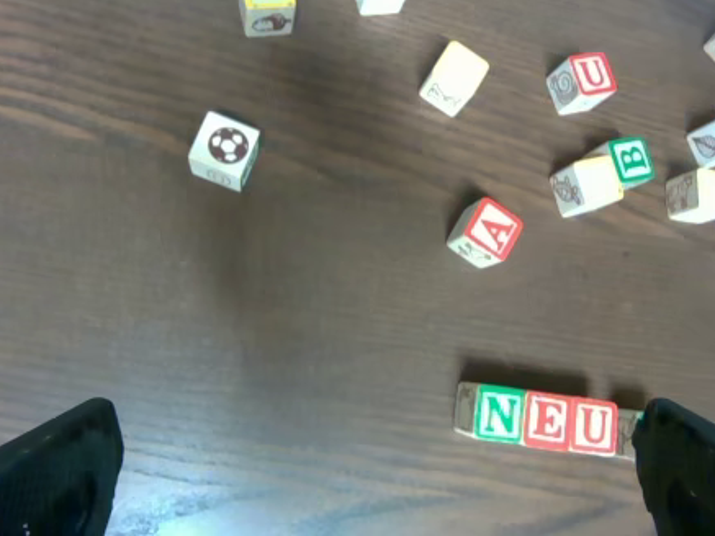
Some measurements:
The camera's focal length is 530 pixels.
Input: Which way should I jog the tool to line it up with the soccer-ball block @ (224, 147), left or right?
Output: Easy: left.
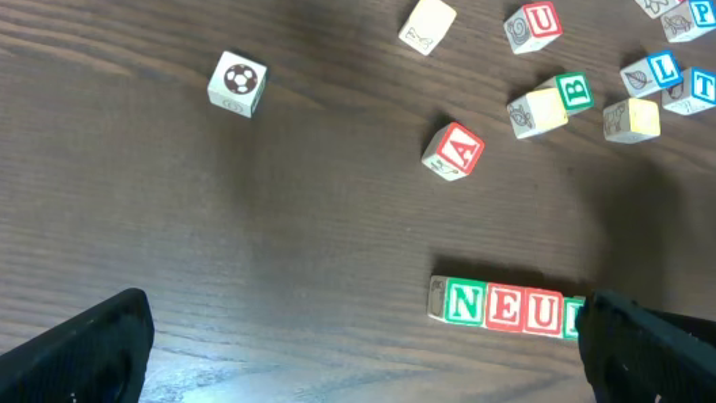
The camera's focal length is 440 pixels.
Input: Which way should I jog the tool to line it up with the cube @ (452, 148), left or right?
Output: Easy: right.
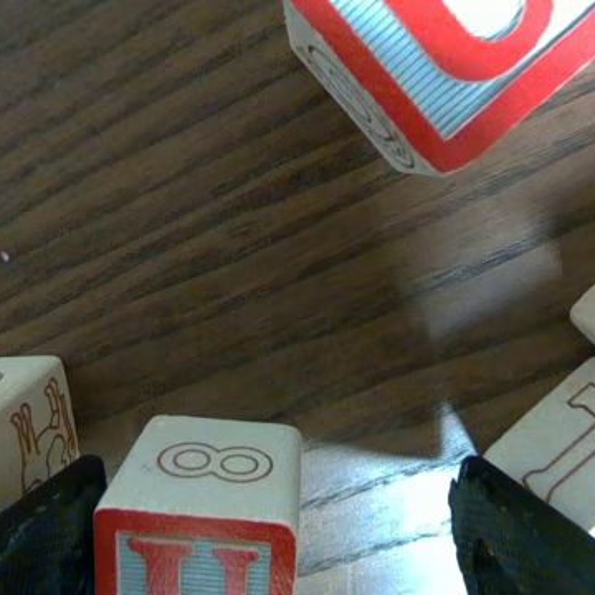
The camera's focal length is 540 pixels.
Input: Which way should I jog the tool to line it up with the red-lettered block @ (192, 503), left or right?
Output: Easy: left.
